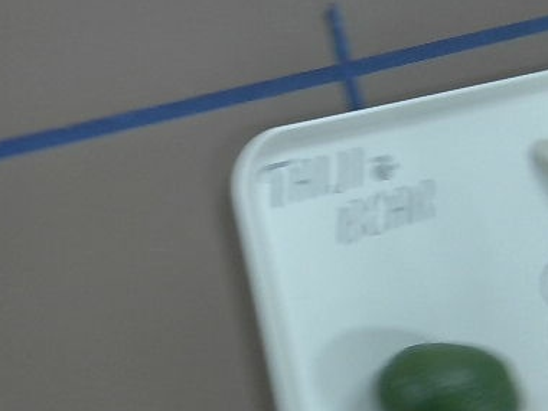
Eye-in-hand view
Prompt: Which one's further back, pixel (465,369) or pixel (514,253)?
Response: Pixel (514,253)

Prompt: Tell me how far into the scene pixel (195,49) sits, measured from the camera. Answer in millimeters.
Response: 372 millimetres

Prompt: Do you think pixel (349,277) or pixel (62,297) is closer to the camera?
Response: Pixel (62,297)

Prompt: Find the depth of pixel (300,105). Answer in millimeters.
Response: 389 millimetres

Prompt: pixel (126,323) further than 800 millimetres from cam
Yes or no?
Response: No

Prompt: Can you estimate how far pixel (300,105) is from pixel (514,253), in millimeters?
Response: 165 millimetres

